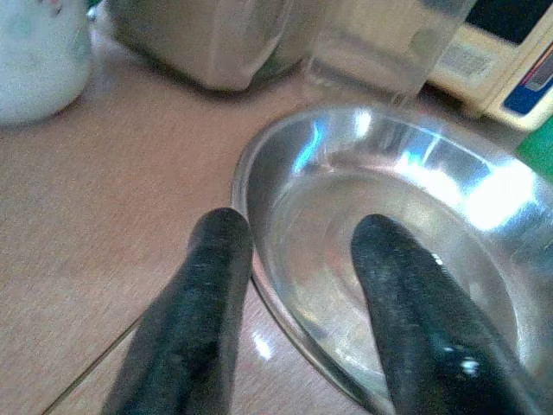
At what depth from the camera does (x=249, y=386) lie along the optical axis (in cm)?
11.5

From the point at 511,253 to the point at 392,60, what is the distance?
0.143 m

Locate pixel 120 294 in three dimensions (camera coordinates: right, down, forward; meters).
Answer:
(-0.058, 0.031, 0.125)

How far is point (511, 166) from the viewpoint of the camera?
0.190 m

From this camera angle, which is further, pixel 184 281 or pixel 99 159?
pixel 99 159

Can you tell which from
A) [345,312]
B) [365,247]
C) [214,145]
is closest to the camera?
[365,247]

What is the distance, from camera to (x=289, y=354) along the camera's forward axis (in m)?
0.125

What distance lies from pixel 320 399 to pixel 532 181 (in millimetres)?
160

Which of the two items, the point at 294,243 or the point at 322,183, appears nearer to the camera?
the point at 294,243

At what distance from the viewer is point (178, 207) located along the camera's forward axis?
158 millimetres

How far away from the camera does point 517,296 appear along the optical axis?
175 millimetres

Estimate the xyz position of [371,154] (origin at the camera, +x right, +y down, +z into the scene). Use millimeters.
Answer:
(54, -32, 206)

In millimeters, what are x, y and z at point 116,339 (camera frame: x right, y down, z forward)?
(-55, 44, 115)

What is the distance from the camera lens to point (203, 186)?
17.0 centimetres

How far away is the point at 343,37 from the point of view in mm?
226

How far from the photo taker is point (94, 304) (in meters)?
0.121

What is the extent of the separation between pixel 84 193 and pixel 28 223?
24mm

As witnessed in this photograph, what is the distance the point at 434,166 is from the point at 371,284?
14.9cm

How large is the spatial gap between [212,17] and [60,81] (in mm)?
79

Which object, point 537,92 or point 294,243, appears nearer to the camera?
point 294,243

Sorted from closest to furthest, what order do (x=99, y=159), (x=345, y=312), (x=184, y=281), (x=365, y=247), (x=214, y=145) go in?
(x=184, y=281) → (x=365, y=247) → (x=345, y=312) → (x=99, y=159) → (x=214, y=145)

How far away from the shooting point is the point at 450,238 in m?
0.196

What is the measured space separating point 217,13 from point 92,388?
0.170 metres
